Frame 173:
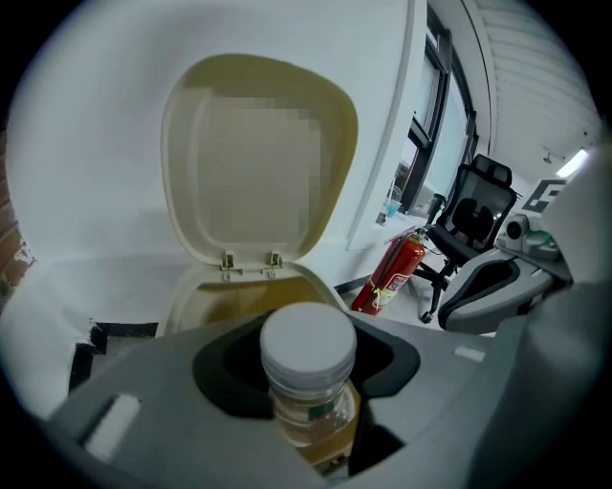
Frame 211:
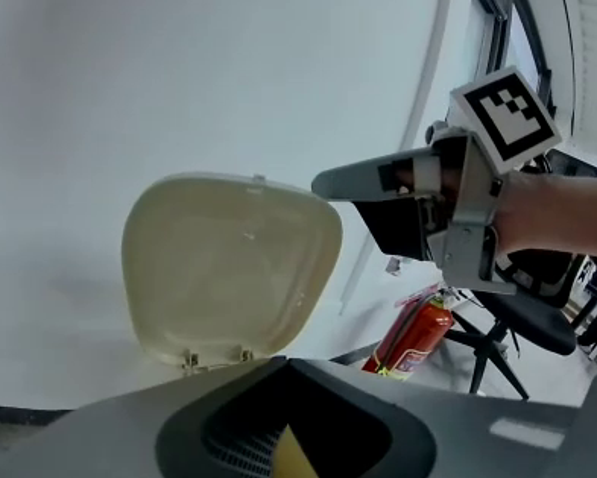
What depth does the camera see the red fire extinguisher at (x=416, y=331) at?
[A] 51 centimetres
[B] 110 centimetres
A
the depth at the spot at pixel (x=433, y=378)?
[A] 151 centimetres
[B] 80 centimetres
B
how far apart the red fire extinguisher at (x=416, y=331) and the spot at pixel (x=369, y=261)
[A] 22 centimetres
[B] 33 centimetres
A
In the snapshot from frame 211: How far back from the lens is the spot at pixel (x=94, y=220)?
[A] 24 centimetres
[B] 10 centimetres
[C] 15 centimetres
A
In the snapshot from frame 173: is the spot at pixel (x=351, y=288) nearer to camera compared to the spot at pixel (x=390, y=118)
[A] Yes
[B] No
B
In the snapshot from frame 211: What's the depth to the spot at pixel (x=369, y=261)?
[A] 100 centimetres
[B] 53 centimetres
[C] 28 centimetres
B
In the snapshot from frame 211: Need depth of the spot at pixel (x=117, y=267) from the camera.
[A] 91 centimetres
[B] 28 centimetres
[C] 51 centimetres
B
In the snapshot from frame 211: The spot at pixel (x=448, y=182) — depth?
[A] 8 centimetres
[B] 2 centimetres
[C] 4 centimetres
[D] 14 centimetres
D
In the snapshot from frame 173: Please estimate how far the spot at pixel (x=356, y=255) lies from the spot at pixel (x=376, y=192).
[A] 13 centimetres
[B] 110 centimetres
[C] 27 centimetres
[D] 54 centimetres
C
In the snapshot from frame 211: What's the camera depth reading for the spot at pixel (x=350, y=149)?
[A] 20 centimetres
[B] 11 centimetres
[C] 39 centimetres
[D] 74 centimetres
C
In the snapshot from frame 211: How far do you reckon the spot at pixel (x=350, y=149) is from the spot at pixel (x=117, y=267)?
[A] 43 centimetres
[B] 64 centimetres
A
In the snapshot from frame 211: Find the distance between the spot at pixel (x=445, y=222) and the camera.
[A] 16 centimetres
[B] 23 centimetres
A
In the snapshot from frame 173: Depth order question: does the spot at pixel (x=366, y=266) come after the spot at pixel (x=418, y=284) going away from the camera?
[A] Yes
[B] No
B
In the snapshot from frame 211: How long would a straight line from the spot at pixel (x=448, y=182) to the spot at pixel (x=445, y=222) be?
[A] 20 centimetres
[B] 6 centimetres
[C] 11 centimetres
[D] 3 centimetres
D
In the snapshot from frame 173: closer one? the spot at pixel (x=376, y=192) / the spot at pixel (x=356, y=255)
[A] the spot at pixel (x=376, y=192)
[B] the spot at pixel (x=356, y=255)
A
